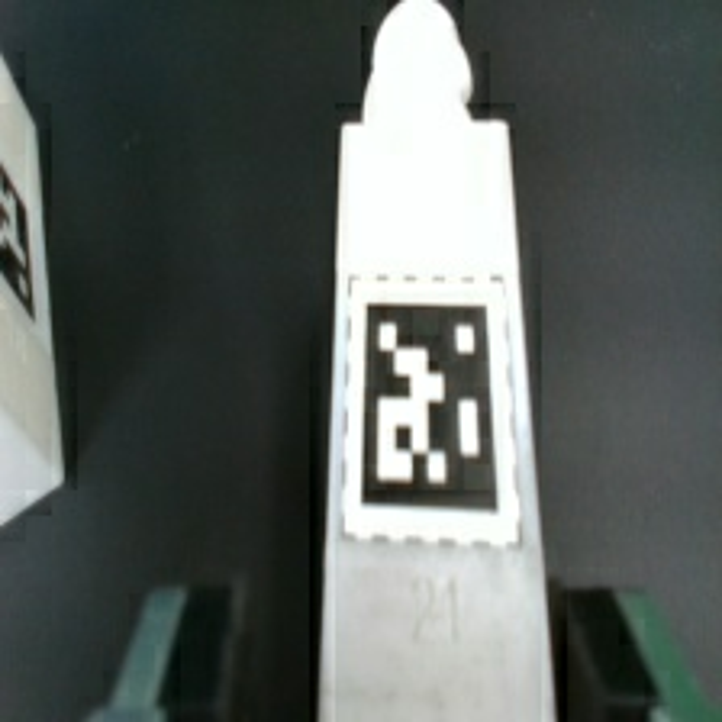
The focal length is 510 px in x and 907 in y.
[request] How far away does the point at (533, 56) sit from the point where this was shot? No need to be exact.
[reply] Close to 5 in.
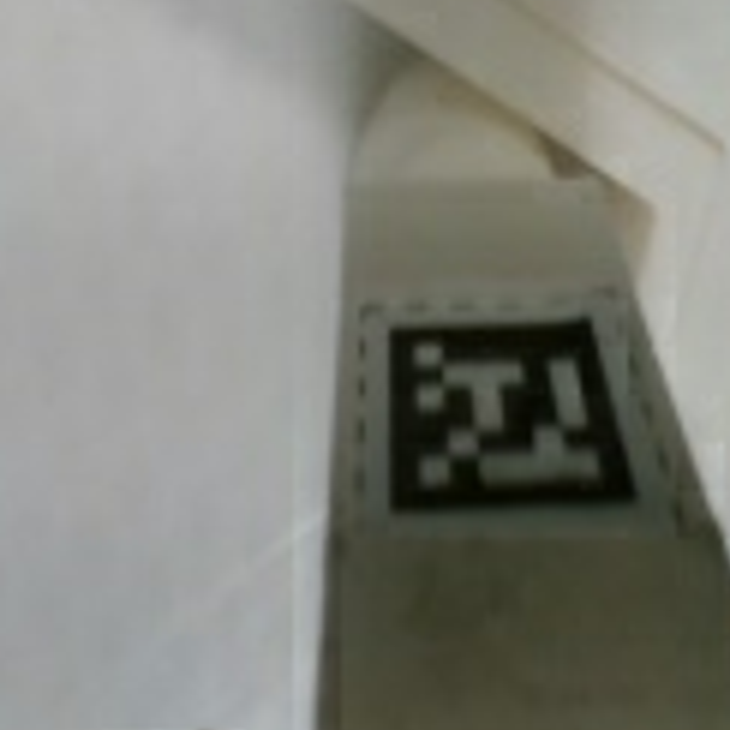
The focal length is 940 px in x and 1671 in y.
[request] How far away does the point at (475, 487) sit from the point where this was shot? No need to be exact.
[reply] Close to 3 in.
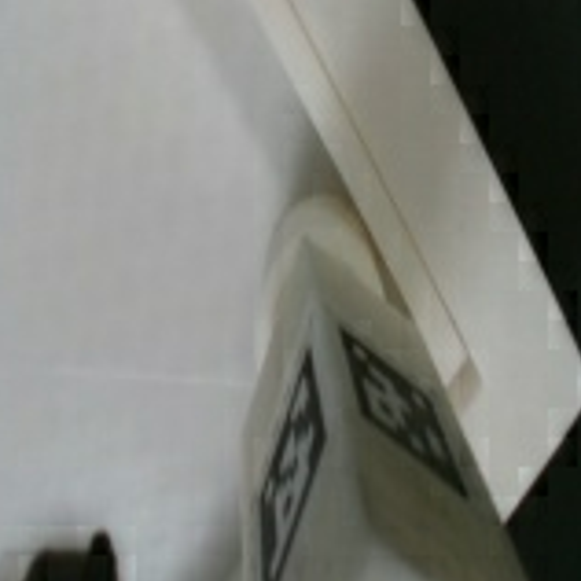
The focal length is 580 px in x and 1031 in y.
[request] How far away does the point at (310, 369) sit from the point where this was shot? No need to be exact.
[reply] Close to 4 in.
